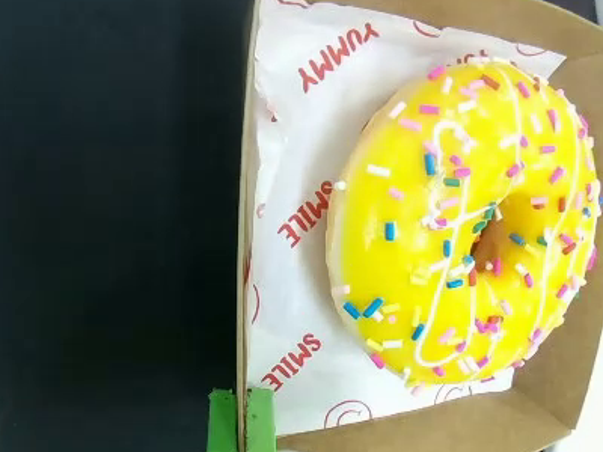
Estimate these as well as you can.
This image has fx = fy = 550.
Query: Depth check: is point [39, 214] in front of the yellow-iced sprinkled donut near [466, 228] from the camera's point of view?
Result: No.
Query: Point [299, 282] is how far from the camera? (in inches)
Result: 5.9in.
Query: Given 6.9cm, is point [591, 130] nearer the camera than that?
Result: No.
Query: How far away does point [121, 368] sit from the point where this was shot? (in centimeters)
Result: 17.6cm.
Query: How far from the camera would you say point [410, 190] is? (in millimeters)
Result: 125mm.
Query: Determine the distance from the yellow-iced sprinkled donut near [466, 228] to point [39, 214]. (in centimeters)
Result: 12.6cm.
